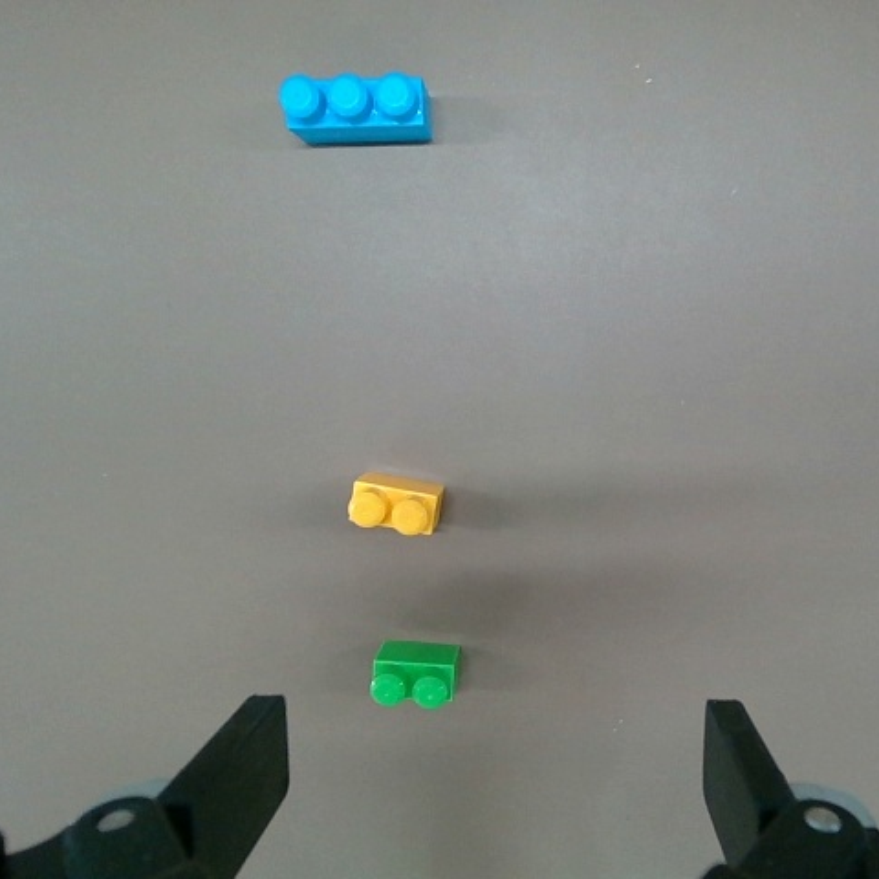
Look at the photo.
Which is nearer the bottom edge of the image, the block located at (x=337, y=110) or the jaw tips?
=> The jaw tips
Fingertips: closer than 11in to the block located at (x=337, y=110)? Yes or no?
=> No
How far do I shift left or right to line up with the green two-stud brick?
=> 3.4in left
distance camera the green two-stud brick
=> 21.5in
